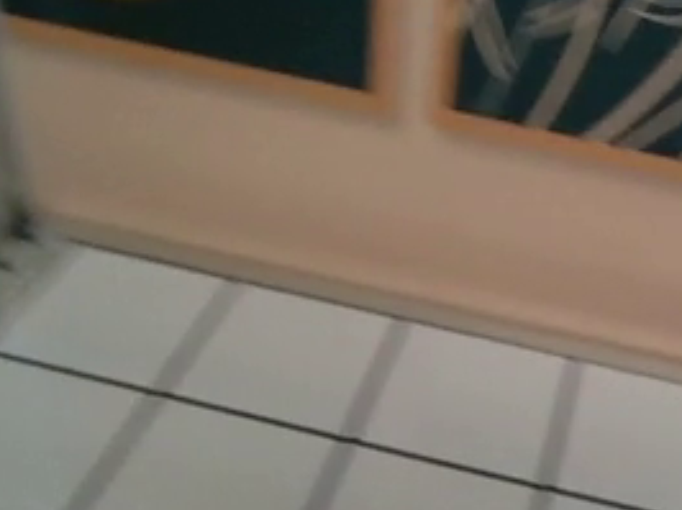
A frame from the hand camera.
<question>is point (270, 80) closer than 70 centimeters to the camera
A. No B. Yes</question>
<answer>B. Yes</answer>
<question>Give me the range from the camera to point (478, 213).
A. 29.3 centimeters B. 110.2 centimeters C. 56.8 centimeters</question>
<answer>C. 56.8 centimeters</answer>
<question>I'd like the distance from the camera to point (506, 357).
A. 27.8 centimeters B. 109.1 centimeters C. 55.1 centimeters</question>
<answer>C. 55.1 centimeters</answer>
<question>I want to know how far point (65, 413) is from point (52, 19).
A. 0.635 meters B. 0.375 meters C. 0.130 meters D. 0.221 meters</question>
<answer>D. 0.221 meters</answer>
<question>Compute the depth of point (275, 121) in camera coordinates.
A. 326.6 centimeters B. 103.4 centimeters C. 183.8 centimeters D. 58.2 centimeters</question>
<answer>D. 58.2 centimeters</answer>
